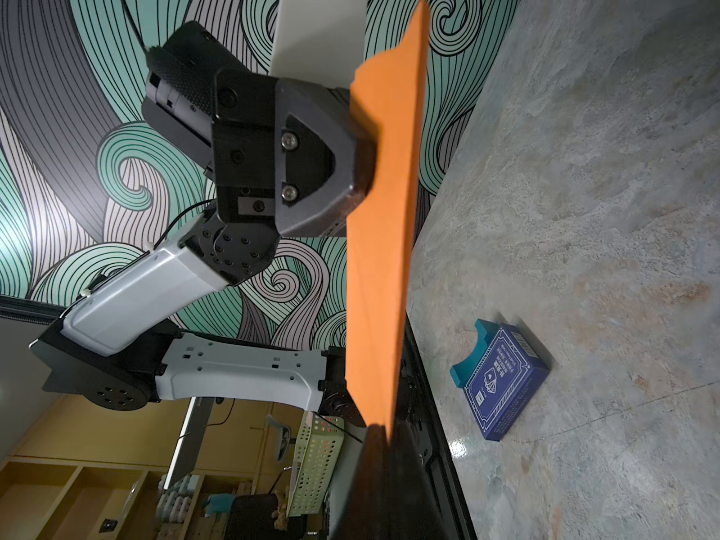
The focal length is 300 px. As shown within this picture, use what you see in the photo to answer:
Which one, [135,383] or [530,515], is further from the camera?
[135,383]

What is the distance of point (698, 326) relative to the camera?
0.16m

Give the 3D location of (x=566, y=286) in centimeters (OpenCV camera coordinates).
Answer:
(18.2, 1.3, 25.3)

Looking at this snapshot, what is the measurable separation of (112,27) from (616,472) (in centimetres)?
79.0

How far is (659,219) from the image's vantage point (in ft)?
0.63

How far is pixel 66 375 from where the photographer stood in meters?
0.34

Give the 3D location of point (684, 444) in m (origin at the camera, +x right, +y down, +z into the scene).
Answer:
(0.183, 0.092, 0.158)

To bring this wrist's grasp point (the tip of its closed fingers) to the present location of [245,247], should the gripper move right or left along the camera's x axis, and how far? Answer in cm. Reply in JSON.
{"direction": "left", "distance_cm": 10.3}

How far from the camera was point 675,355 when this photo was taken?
0.17 m

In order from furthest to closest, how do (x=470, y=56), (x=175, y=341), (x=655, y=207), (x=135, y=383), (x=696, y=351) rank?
(x=470, y=56) → (x=175, y=341) → (x=135, y=383) → (x=655, y=207) → (x=696, y=351)

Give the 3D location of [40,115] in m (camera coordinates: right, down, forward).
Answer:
(-0.533, -0.242, 0.550)

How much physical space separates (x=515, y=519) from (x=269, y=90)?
34.9 cm

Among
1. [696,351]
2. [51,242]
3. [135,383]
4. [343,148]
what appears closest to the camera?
[343,148]

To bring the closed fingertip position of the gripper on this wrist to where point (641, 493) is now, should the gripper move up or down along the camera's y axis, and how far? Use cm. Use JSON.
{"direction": "down", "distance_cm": 7.7}

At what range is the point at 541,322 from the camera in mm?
270

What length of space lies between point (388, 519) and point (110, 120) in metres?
0.72

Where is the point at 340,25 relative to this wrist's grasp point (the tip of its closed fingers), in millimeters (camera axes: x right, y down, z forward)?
(-18, -167, 61)

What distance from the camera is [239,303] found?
0.75 metres

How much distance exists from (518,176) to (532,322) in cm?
17.0

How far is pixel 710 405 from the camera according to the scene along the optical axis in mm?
150

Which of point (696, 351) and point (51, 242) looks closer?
point (696, 351)

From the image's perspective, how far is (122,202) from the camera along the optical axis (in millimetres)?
628

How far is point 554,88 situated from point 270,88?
0.34 m

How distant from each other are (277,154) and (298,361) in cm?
34.9

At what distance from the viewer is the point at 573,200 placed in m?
0.27

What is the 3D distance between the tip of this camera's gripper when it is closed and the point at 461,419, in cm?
30.5
